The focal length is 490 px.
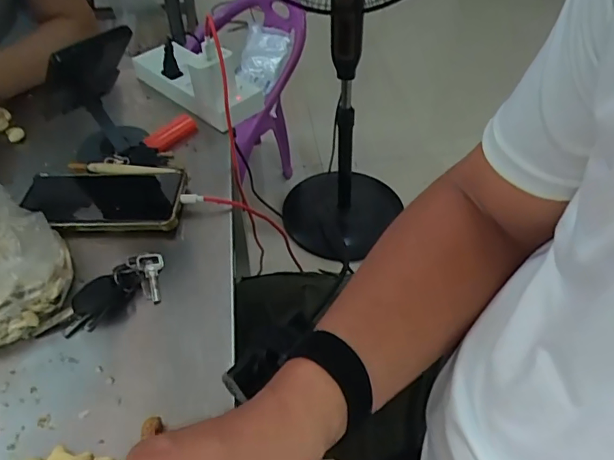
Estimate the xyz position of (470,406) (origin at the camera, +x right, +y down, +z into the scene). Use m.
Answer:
(0.096, 0.104, 0.288)

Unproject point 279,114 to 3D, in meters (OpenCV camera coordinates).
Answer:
(-0.081, -0.347, 1.470)

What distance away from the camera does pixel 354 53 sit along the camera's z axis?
1106mm

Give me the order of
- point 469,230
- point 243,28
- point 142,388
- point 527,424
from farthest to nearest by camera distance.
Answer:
point 243,28
point 142,388
point 469,230
point 527,424

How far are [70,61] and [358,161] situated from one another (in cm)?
122.8

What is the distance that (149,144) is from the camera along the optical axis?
1.885ft

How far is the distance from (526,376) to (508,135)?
0.146 meters

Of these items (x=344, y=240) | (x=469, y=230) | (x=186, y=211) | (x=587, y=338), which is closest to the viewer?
(x=587, y=338)

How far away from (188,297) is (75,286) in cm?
10.8

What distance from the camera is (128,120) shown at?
0.615 metres

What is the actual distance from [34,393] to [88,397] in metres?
0.044

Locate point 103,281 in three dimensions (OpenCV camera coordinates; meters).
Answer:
(-0.177, 0.045, 0.427)

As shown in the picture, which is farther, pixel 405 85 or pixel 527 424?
pixel 405 85

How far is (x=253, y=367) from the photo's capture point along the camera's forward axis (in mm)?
330

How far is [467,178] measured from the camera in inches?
13.73

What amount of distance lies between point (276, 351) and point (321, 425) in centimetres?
6.1

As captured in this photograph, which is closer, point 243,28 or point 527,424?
point 527,424

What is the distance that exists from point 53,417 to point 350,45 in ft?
3.098

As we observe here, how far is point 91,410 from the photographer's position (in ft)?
1.204

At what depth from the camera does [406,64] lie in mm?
1324

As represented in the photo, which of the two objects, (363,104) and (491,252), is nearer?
(491,252)

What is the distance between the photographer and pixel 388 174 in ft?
5.708

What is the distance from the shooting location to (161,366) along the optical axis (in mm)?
387
